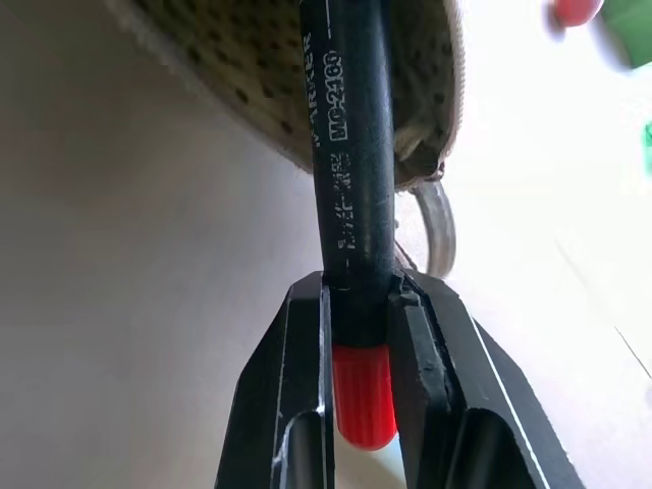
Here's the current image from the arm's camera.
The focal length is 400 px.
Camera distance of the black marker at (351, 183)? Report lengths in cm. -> 8.0 centimeters
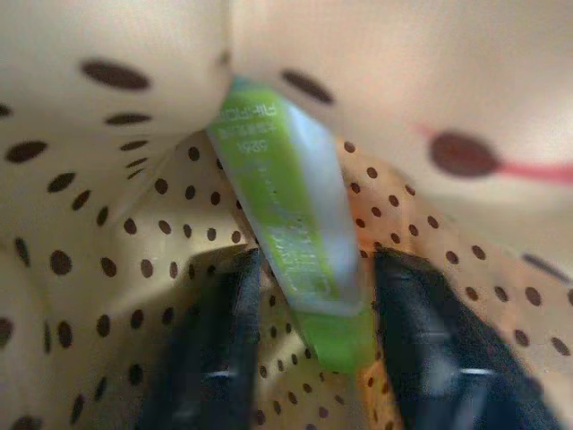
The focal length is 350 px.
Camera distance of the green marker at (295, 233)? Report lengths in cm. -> 9.3 centimeters
